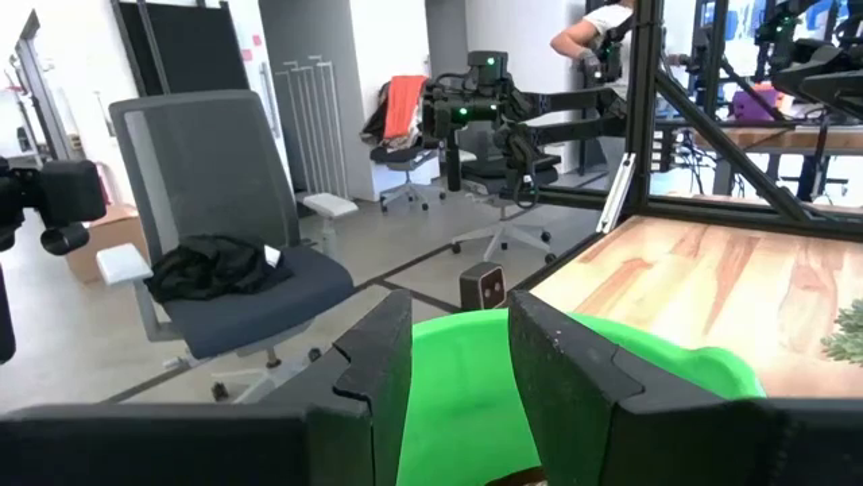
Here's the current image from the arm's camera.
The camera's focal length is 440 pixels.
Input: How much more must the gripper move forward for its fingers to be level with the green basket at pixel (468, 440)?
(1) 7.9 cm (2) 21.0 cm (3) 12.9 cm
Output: (1)
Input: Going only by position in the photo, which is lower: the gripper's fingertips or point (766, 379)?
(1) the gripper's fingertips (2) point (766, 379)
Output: (2)
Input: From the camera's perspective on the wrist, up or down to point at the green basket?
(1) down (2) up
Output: (1)
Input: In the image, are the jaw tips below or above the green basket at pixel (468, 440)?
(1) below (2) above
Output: (2)
